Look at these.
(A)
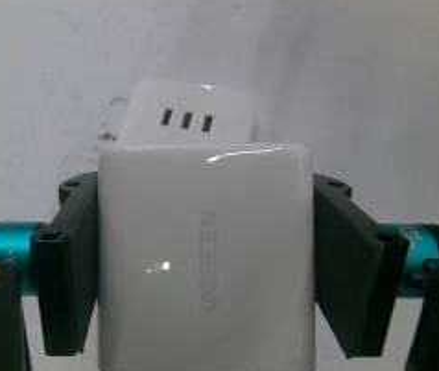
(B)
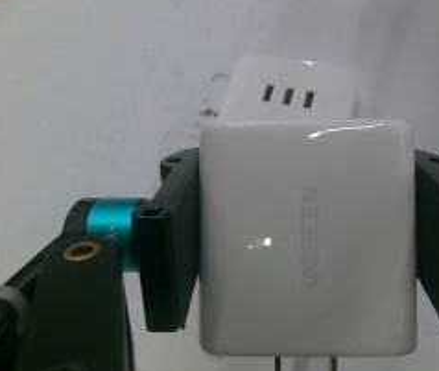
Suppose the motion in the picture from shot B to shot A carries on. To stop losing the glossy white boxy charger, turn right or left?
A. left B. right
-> A
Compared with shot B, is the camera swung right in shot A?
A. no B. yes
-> B
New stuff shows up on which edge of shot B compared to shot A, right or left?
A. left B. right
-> A
